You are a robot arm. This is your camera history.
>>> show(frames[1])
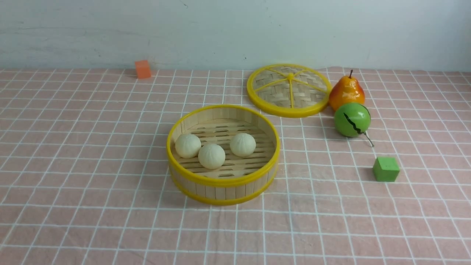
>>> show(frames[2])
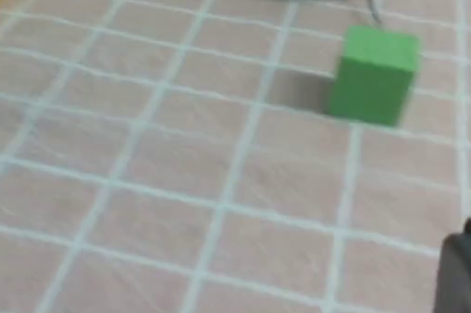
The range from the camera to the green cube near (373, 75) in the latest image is 38 centimetres.
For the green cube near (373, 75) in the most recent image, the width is 3 centimetres.
